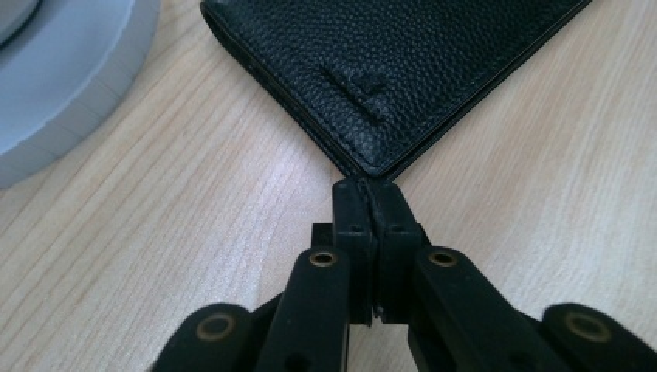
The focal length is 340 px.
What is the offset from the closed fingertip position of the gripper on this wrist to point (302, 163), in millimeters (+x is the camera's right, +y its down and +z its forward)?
(-19, -16, 11)

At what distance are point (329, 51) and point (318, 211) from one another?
0.190ft

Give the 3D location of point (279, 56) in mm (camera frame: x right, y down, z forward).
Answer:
(-18, -46, 120)

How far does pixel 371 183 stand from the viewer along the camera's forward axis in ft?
0.346

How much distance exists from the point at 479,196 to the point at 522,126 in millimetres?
35

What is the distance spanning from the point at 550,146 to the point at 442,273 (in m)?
0.097

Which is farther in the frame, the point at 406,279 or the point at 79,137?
the point at 79,137

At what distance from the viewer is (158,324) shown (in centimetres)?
10.9

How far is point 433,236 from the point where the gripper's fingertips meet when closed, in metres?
0.030

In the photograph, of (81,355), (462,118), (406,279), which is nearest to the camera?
(406,279)

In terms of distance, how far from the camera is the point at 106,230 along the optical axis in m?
0.116

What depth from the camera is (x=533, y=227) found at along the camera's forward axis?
0.402 ft

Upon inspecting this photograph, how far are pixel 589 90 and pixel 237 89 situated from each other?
14.3 cm

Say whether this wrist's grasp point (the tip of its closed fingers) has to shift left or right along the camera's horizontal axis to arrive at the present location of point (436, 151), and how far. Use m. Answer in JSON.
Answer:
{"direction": "right", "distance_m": 0.031}

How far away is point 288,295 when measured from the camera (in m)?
0.062

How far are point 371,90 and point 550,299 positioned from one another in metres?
0.096

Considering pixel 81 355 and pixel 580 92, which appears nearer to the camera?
pixel 81 355

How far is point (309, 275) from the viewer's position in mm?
67

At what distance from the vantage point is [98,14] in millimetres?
121

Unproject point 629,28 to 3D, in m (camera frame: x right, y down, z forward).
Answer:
(0.131, -0.069, 0.146)

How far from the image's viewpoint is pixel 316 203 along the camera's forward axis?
0.398ft

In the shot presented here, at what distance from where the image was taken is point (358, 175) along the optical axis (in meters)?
0.116

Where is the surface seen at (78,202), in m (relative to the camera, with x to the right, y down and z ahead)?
(-0.088, 0.006, 0.117)

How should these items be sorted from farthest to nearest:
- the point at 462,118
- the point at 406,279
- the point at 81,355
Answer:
the point at 462,118, the point at 81,355, the point at 406,279

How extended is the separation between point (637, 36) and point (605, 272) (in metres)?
0.105

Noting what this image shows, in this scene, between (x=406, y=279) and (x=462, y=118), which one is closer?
(x=406, y=279)

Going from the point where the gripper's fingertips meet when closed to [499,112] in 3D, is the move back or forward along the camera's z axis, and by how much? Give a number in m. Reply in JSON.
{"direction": "forward", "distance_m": 0.020}
